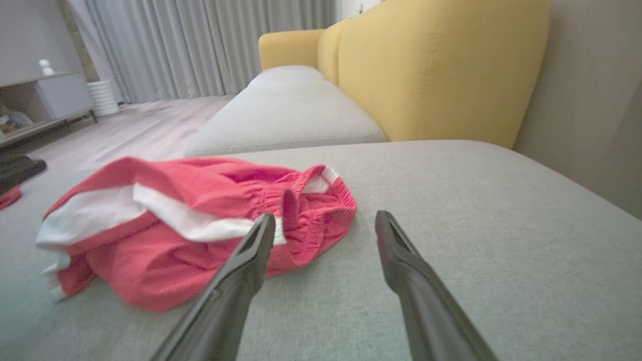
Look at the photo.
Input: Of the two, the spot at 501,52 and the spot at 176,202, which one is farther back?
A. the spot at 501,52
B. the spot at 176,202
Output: A
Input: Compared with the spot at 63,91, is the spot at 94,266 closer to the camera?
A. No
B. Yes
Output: B
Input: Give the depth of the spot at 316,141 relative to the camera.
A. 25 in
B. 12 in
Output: A
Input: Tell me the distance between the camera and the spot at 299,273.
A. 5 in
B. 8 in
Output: B
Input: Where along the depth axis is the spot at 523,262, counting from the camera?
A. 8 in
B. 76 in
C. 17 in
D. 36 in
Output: A
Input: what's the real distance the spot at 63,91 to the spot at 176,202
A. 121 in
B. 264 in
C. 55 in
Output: A
